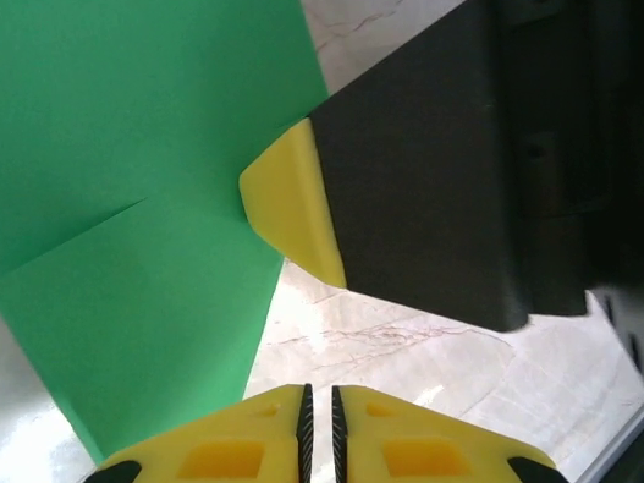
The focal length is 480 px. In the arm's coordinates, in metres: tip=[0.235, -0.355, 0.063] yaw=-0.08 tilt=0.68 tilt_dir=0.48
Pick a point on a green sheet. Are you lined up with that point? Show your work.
Green sheet: at (117, 70)
Where the gripper would land if it went straight down: (226, 343)
Gap right in the picture ≈ -0.026 m
Gap up in the picture ≈ 0.068 m
Picture right, in the arm's axes = (cos(yaw), sin(yaw)) = (cos(-0.08), sin(-0.08)) = (0.997, -0.080)
Picture up, in the arm's axes = (-sin(yaw), cos(yaw)) = (0.080, 0.997)
Move = gap right × picture right + gap up × picture up = -0.026 × (0.997, -0.080) + 0.068 × (0.080, 0.997) = (-0.020, 0.070) m
Target = tip + move = (0.235, -0.355) + (-0.020, 0.070) = (0.215, -0.285) m
Length of the move = √((-0.020)² + 0.070²) = 0.073 m
Lined up (within 0.02 m)? 0.073 ≥ 0.02, so no
